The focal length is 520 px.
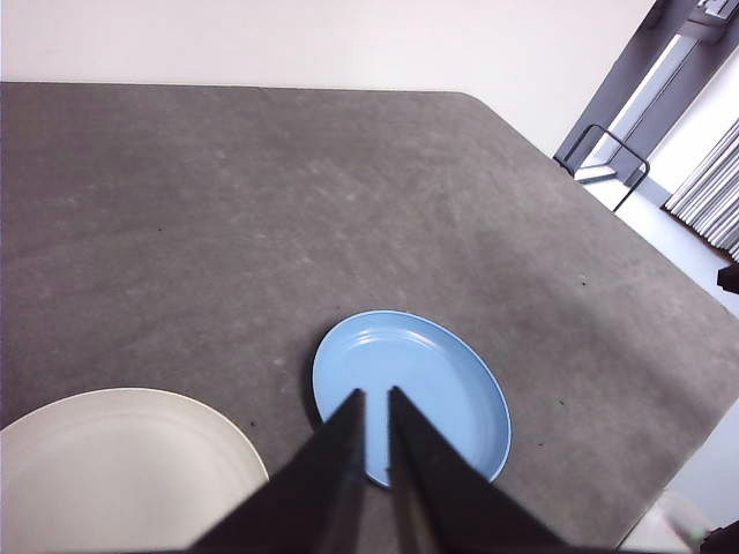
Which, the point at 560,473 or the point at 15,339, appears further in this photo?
the point at 560,473

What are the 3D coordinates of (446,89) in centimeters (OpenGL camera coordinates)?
(14.9, 41.3, -115.2)

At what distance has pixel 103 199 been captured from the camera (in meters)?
0.552

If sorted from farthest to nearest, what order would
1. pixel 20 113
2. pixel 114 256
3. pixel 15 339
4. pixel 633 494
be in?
pixel 20 113
pixel 633 494
pixel 114 256
pixel 15 339

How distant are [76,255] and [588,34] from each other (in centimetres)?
129.8

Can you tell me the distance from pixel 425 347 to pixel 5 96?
562 mm

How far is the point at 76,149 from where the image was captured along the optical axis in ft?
1.932

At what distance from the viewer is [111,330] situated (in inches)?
17.71

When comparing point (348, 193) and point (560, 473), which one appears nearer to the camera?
point (560, 473)

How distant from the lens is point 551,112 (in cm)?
149.2

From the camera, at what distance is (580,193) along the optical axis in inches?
40.55

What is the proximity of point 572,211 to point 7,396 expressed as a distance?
34.30 inches

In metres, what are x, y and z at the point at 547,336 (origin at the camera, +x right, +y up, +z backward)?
(0.217, -0.076, -0.673)

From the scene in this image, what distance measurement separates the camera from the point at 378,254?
66.1 centimetres

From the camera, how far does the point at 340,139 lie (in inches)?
32.72

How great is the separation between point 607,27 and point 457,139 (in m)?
0.675

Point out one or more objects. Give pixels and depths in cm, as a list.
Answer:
- blue plate (427,388): 52.5 cm
- white plate (121,466): 37.9 cm

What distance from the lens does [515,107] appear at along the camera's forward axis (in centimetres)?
136.8
